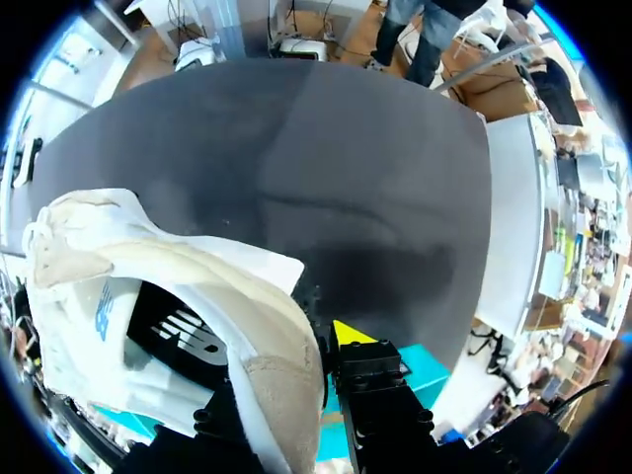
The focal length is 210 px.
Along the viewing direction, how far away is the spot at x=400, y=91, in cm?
34.5 centimetres
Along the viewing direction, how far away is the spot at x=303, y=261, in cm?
37.1 centimetres
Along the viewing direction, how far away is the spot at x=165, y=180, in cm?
30.6 centimetres
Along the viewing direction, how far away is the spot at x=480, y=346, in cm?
155.4 centimetres
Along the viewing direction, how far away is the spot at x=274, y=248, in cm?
35.9 centimetres
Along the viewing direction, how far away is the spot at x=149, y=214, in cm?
31.0 centimetres
